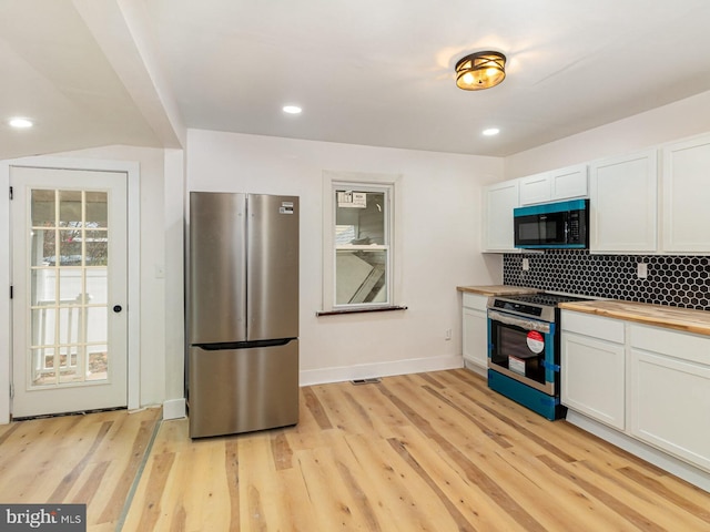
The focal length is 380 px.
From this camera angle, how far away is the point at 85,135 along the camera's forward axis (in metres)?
2.80

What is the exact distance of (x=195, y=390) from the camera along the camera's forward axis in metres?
2.70

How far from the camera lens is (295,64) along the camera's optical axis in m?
2.24

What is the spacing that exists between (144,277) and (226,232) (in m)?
1.08

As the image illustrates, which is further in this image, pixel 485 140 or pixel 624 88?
pixel 485 140

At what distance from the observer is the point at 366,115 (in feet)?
10.1

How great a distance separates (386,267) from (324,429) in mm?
1834

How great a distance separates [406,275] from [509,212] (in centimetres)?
126

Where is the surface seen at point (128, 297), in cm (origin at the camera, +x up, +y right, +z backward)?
(-27, -191, -319)

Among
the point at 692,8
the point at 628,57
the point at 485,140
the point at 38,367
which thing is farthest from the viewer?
the point at 485,140

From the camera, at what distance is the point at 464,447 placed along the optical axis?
2.62 m

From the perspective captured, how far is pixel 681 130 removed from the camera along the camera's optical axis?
2.73 meters

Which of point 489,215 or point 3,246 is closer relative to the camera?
point 3,246

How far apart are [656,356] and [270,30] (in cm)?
288

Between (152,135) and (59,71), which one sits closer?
(59,71)

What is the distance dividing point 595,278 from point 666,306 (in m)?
0.63

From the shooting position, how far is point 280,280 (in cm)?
283

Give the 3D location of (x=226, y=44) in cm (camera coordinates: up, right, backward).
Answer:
(118, -68, -203)

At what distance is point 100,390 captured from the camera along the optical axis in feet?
10.4

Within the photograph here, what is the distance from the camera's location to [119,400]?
10.6 feet

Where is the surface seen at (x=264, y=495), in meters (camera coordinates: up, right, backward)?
(-1.27, -0.50, -2.10)

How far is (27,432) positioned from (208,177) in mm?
2403

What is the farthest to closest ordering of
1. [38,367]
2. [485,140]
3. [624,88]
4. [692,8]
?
[485,140]
[38,367]
[624,88]
[692,8]
